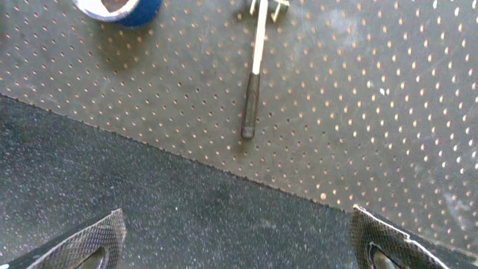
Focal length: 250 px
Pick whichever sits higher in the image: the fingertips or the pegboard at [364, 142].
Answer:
the pegboard at [364, 142]
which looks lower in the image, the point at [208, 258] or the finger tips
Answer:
the point at [208, 258]
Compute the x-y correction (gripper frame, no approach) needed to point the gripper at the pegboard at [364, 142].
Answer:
16.7 cm right; 8.9 cm down
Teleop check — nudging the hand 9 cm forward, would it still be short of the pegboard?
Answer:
yes
